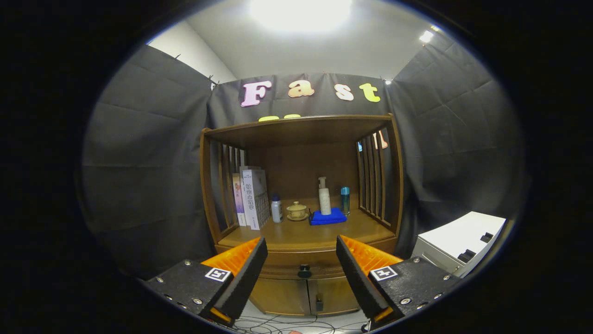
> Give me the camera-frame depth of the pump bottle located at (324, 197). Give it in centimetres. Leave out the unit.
61.1
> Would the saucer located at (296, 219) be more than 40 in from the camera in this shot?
no
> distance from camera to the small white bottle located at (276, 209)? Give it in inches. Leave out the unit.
22.4
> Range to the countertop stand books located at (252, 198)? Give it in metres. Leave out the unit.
0.493
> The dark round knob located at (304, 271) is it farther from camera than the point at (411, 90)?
no
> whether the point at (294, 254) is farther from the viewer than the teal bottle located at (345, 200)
no
